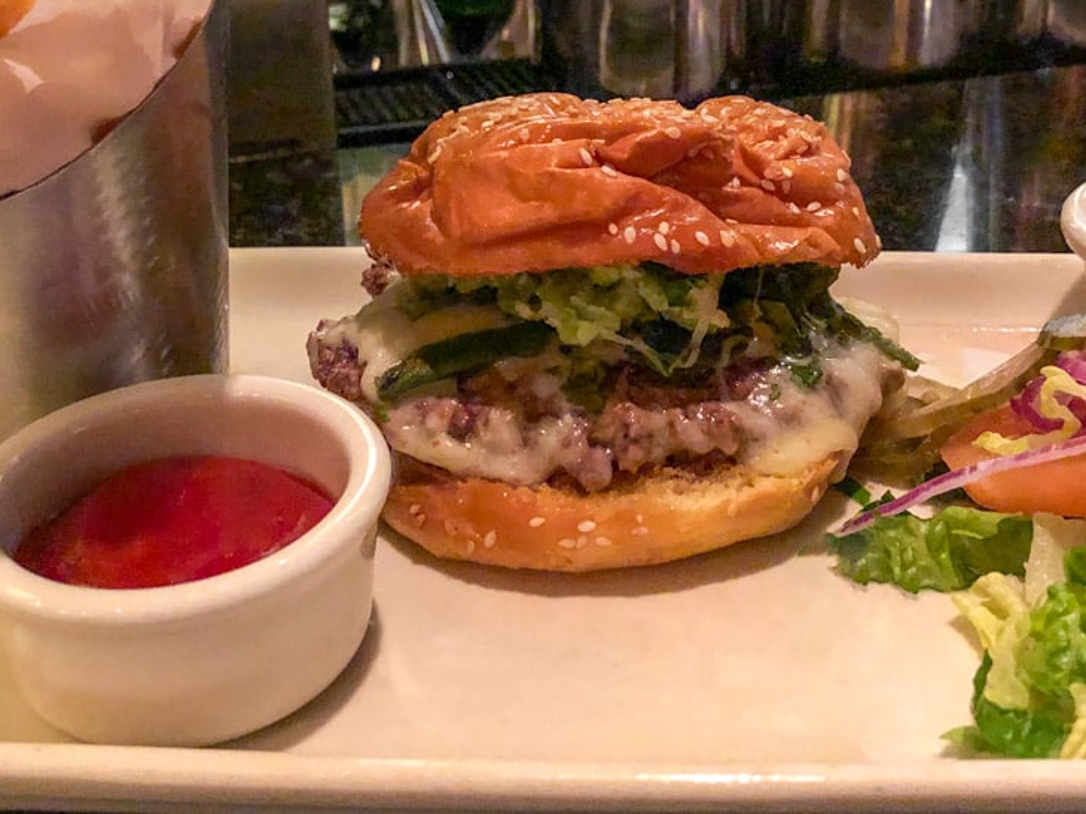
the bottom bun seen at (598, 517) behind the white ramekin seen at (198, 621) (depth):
5.8 centimeters
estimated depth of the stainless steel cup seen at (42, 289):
33.3 centimeters
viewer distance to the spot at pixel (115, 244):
33.8 centimeters
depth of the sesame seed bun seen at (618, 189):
34.7 centimeters
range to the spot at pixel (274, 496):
32.6 centimeters
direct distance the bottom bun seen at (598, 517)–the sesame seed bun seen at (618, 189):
6.9 centimeters
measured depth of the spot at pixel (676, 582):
35.2 centimeters
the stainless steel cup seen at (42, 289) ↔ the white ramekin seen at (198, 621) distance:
8.4 centimeters
